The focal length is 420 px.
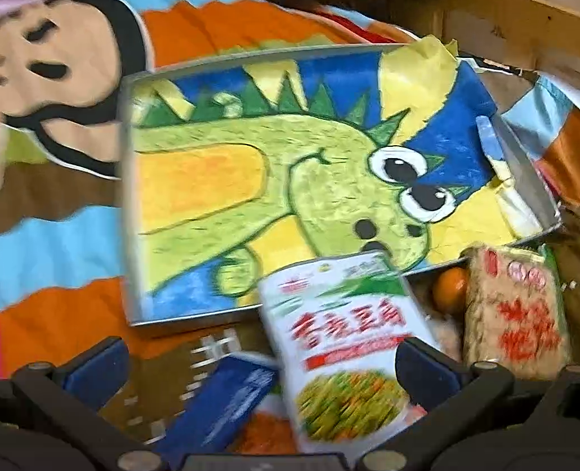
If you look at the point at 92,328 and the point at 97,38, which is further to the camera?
the point at 97,38

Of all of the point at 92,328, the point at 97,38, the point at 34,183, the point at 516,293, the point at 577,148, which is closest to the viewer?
the point at 516,293

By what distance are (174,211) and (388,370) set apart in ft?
0.702

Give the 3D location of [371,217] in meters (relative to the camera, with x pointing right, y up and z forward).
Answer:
(0.068, 0.015, 0.343)

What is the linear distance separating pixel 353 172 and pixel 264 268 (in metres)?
0.122

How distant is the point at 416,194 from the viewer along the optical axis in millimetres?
356

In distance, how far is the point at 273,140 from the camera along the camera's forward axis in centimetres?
38.1

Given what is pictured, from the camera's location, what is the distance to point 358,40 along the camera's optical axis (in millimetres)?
472

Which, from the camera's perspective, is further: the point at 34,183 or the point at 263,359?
the point at 34,183

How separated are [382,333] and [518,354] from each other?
8.7 centimetres

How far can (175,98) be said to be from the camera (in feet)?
1.308

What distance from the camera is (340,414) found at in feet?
0.663

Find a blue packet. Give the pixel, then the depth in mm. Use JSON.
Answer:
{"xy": [226, 407], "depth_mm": 238}

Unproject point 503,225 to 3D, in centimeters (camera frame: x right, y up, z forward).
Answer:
(19.2, 0.9, 34.2)

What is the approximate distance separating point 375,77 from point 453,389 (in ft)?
1.295

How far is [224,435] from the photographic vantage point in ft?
0.733

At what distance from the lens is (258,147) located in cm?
37.5

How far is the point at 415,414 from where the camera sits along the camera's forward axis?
0.198m
